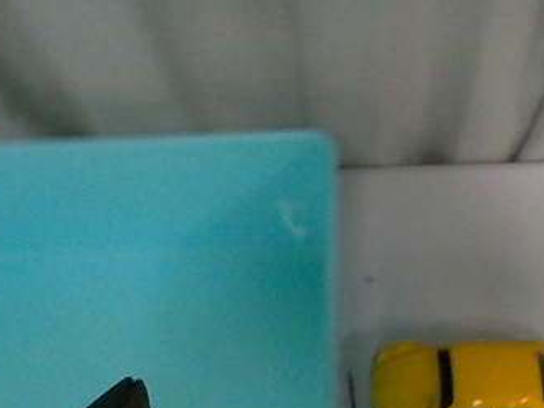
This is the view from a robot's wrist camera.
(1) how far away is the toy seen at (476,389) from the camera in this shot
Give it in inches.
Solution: 12 inches
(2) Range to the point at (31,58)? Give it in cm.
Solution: 34 centimetres
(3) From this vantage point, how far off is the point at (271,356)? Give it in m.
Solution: 0.36 metres
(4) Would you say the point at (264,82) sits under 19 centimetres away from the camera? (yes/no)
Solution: No
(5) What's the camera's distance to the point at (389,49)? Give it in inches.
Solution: 12 inches
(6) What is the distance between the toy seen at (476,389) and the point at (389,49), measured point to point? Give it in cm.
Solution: 17 centimetres
